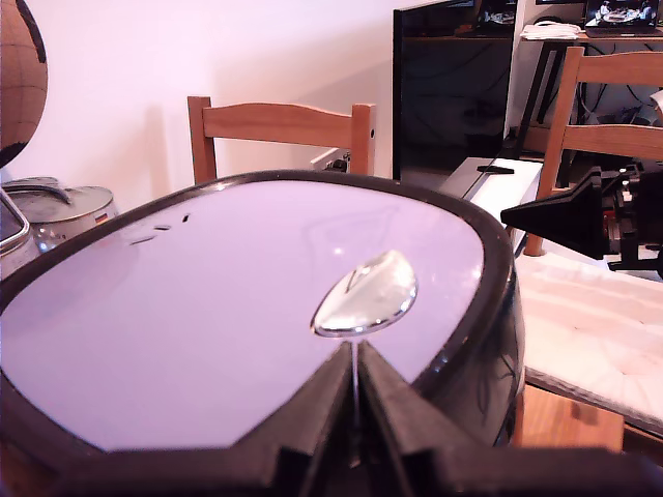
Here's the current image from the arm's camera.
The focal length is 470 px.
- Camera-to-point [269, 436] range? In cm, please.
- About 8.2 cm.
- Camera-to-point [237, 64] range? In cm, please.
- About 99.9 cm.
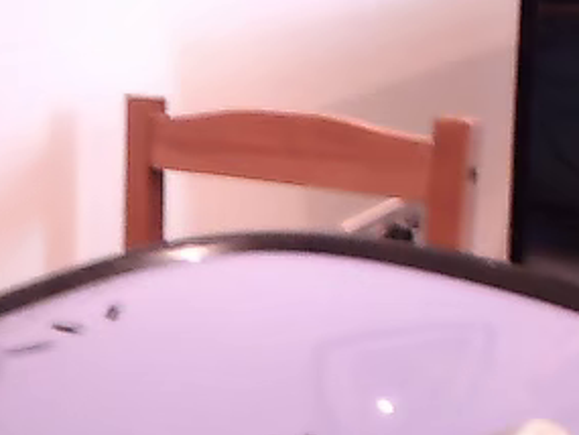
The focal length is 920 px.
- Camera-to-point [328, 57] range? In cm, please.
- About 125.8 cm.
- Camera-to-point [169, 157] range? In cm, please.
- About 86.0 cm.
